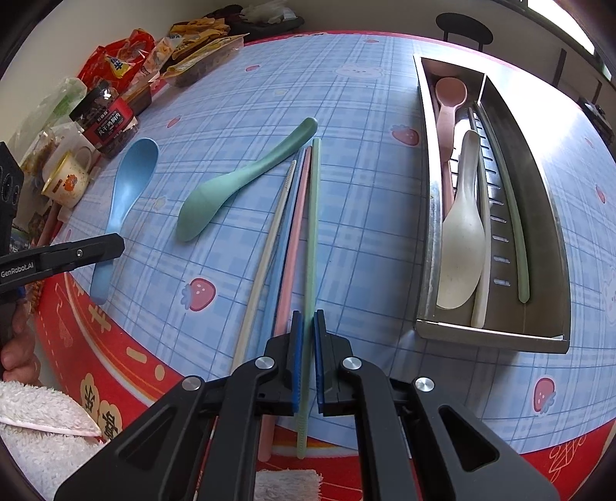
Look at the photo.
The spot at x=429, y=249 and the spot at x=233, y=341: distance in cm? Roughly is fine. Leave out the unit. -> 12
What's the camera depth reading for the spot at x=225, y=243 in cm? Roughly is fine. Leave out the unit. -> 16
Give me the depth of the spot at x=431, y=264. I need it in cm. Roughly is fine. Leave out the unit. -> 9
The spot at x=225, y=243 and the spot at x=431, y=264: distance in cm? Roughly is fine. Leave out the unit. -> 13
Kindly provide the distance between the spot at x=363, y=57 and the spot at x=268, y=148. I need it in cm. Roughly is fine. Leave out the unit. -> 24
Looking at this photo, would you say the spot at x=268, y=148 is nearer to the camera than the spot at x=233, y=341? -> No.
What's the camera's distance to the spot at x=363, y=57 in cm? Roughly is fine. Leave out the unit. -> 25
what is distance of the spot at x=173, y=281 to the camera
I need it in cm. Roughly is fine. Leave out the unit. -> 16
